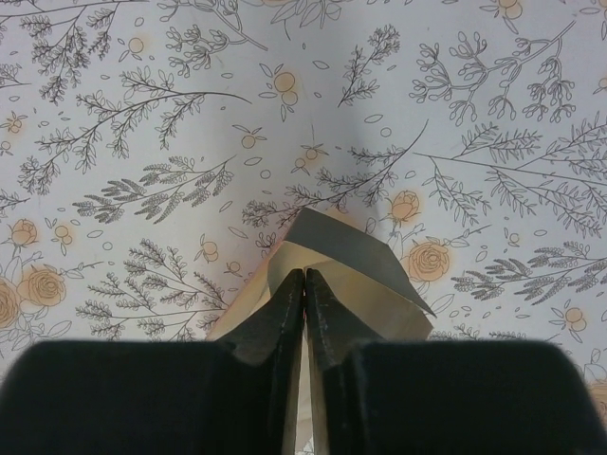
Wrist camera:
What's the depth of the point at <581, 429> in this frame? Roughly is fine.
3 cm
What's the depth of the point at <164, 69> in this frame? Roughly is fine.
23 cm
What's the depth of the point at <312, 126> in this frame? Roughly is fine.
23 cm
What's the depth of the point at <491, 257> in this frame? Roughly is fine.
24 cm
